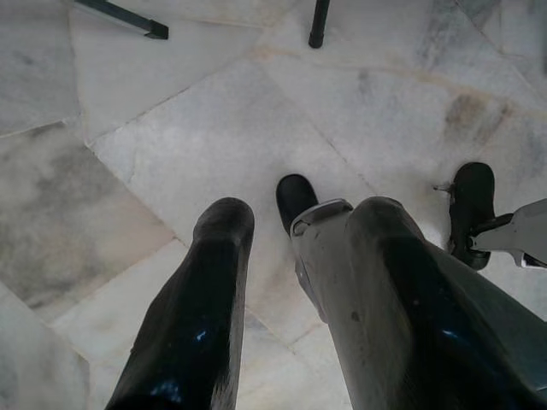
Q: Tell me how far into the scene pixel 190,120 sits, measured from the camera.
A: 59.0 centimeters, roughly.
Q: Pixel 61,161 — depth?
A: Roughly 59.2 centimeters from the viewpoint.
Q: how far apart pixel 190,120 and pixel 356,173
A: It's about 30.1 centimeters.
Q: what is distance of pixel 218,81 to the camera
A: About 58.2 centimeters from the camera.
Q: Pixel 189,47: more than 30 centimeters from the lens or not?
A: Yes.
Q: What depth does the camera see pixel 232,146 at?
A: Close to 59.8 centimeters.
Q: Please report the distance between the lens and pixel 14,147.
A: It's roughly 58.8 centimeters from the lens.
